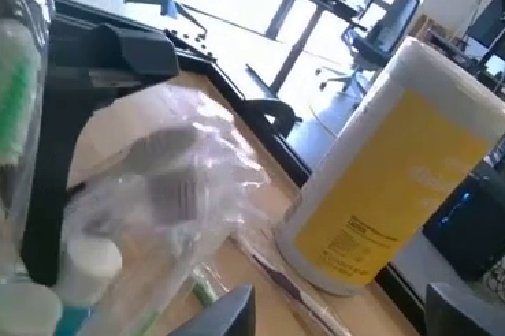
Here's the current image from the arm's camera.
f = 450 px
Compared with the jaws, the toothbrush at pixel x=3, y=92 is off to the left.
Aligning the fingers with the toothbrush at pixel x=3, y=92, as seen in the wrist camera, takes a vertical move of 4.8 cm up.
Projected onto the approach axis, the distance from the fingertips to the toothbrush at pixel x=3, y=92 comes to 2.2 cm.
